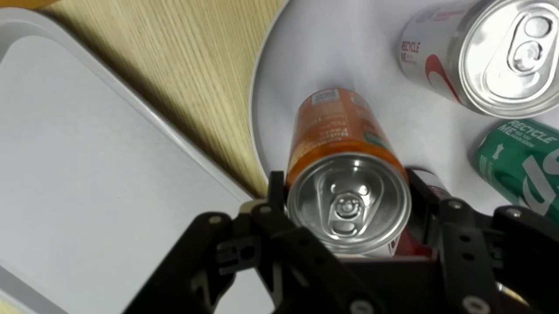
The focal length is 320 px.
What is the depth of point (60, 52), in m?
0.261
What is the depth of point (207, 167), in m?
0.269
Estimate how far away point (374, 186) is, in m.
0.134
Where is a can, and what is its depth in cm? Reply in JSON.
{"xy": [348, 195], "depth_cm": 13.4}
